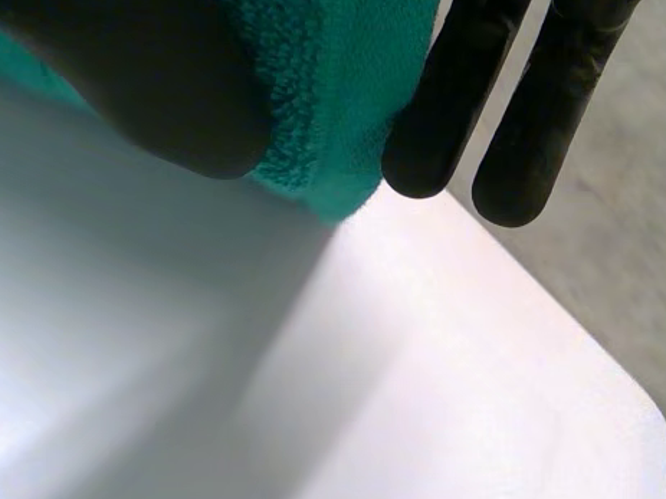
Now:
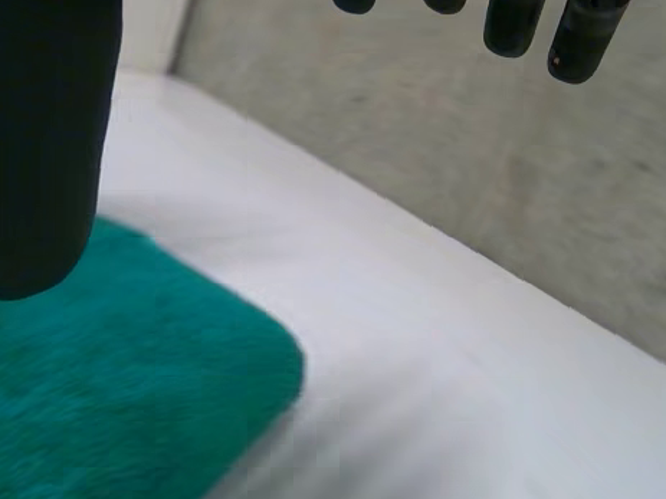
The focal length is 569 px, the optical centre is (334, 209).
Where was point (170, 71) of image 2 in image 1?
out of view
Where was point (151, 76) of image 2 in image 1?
out of view
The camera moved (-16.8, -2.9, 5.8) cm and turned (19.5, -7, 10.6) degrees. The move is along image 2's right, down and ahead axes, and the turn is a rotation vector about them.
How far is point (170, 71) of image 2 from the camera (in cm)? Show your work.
In image 1: out of view, so can't triangulate
Estimated depth ≈ 94.1 cm
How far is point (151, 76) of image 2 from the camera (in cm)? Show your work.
In image 1: out of view, so can't triangulate
Estimated depth ≈ 89.6 cm
